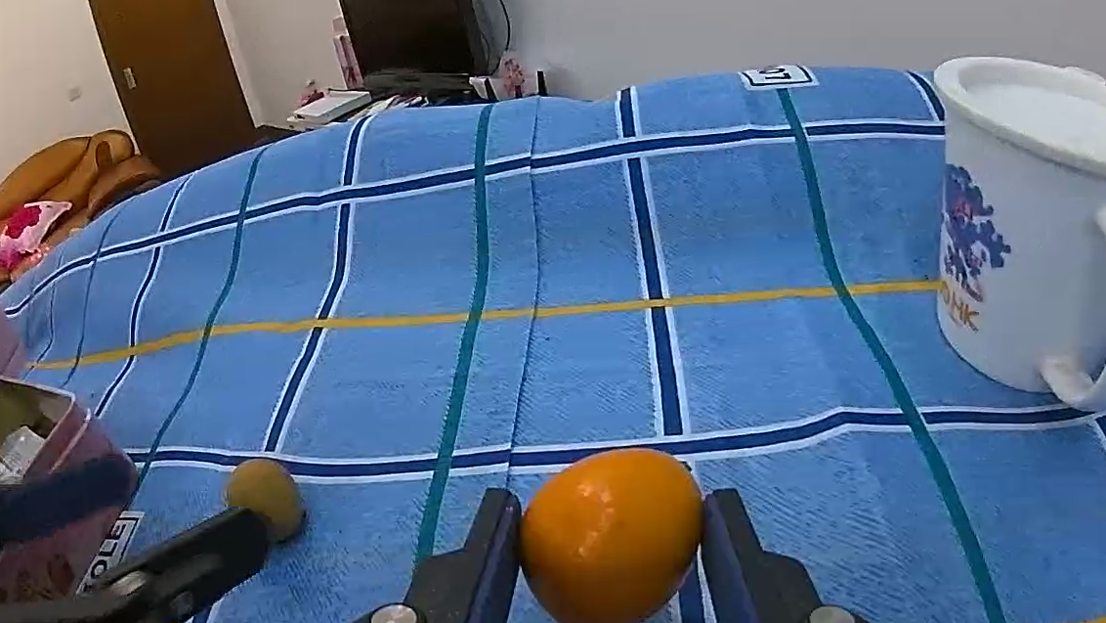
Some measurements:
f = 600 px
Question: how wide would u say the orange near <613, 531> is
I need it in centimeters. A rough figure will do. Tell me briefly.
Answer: The orange near <613, 531> measures 4 cm across.

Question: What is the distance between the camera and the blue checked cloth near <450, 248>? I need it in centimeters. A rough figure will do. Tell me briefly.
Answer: The depth of the blue checked cloth near <450, 248> is 27 cm.

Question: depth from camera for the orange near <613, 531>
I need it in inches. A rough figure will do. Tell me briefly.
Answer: The orange near <613, 531> appears at a camera distance of 4 in.

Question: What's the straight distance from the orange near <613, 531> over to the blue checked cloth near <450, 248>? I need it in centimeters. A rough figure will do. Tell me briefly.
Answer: Between the orange near <613, 531> and the blue checked cloth near <450, 248>, the distance is 20 cm.

